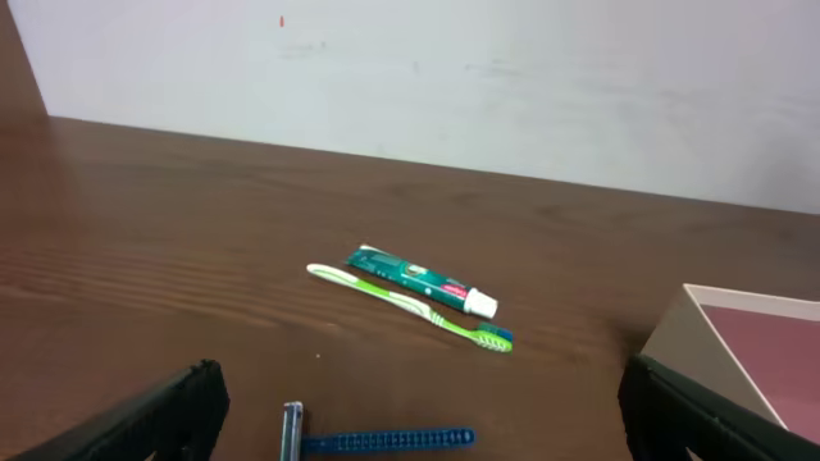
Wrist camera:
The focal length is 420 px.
If the green toothpaste tube located at (417, 278) were picked up and set down right beside the blue razor located at (385, 439), would it have moved mostly away from the camera or toward the camera? -> Toward the camera
Which of the green toothpaste tube located at (417, 278) or the blue razor located at (385, 439) could a straight wire from the camera reach using the shorter length? -> The blue razor
If you spun the picture half a turn, which of the green toothpaste tube located at (417, 278) or the blue razor located at (385, 439) would sit higher in the frame? -> The blue razor
